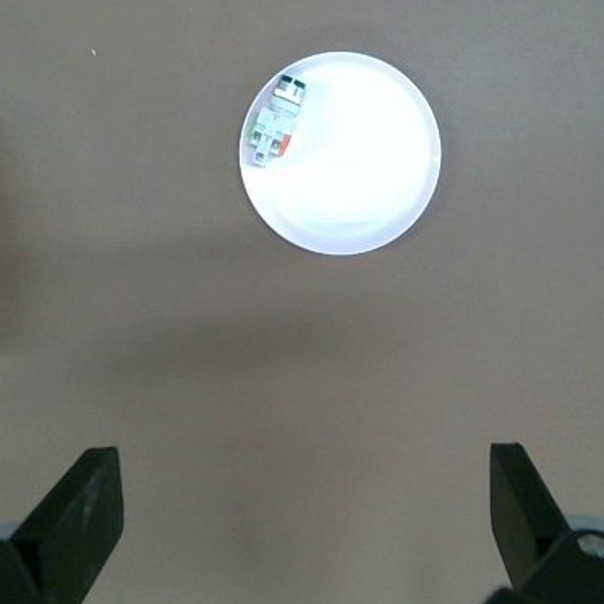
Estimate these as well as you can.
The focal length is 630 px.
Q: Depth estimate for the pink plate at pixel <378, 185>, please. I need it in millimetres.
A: 586 millimetres
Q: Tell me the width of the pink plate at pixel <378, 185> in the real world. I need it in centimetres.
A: 18.5 centimetres
